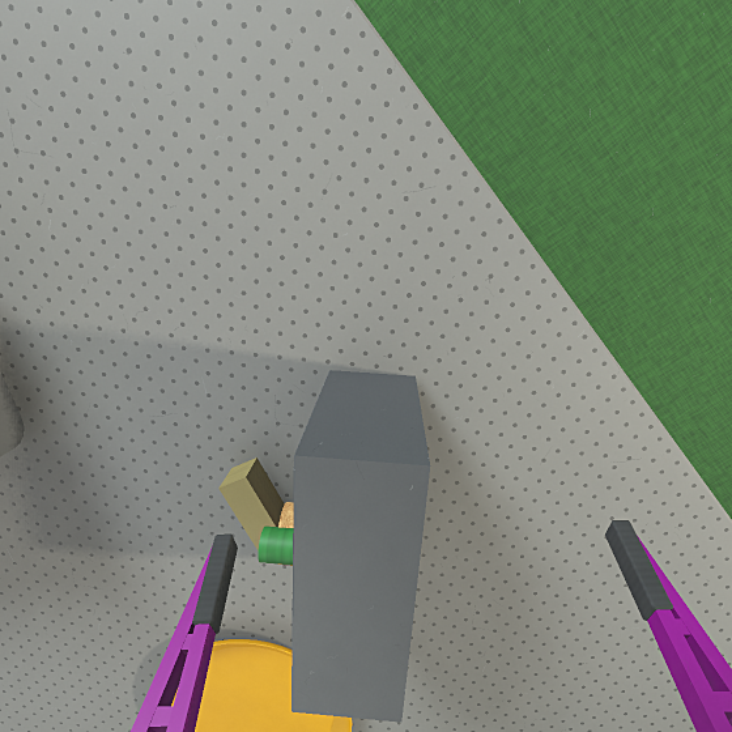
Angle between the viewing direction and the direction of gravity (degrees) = 18
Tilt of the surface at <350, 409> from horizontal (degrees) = 90
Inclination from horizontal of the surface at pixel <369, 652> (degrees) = 0
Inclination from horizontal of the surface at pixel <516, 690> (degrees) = 0
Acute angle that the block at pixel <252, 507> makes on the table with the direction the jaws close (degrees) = 68
